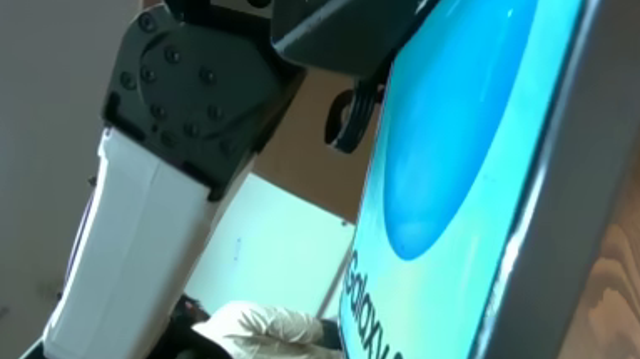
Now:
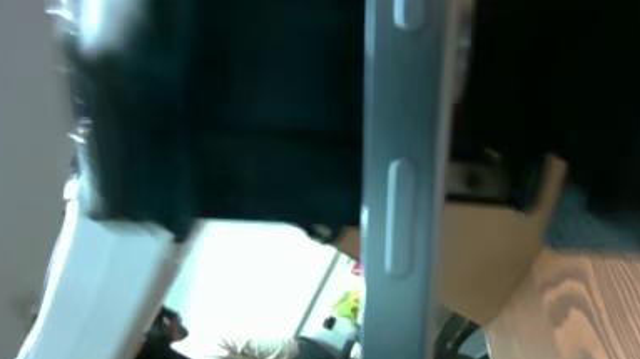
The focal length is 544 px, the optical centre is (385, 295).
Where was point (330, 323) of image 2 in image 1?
hidden
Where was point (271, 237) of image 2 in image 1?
[294, 217]
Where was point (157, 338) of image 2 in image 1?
[181, 319]
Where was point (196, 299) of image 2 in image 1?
[218, 282]
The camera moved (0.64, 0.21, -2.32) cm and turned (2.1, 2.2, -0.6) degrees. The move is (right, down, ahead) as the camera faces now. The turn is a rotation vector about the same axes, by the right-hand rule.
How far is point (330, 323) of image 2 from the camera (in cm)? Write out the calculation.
Match in image 1: hidden, so can't triangulate
Estimated depth ≈ 253.3 cm
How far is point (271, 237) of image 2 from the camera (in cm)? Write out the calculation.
Match in image 1: (294, 217)
Lens distortion: small
With the camera's turn undone = (294, 217) rotated by (-2.1, -2.2, 0.6) degrees = (274, 236)
Parallax in x = 274 - 271 = 3 px, too small to triangulate
Estimated depth ≈ 284.0 cm
